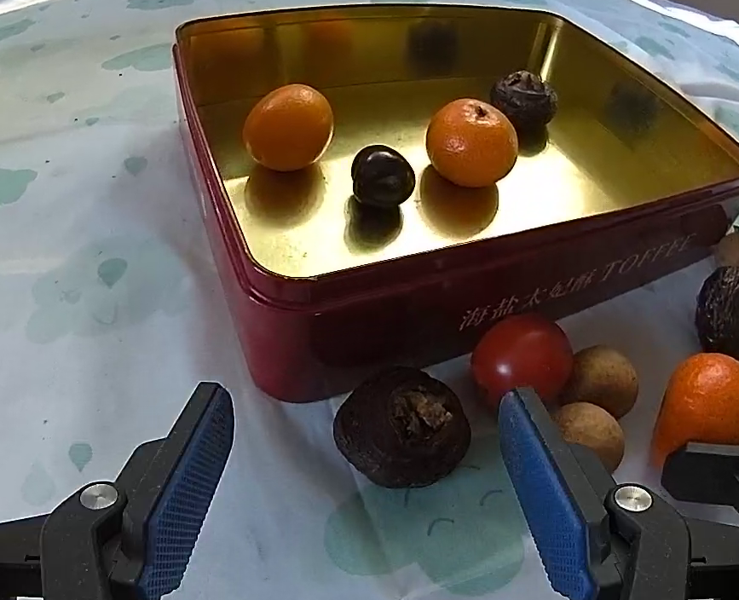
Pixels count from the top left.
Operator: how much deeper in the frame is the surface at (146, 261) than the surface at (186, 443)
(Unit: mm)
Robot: roughly 85 mm
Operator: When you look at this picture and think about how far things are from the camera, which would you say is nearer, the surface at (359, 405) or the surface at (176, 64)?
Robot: the surface at (359, 405)
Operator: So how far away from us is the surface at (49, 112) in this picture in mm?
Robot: roughly 237 mm
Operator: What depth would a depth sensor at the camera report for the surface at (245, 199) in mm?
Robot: roughly 205 mm
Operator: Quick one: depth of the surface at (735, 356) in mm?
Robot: roughly 168 mm
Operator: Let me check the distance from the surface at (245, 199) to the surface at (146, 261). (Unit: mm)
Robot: roughly 49 mm
